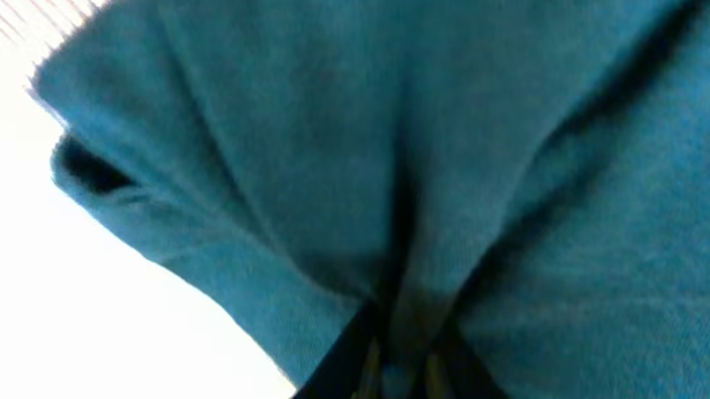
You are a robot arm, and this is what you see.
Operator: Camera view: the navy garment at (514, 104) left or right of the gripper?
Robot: Right.
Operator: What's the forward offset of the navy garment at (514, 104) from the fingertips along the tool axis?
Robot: Approximately 0.6 cm.
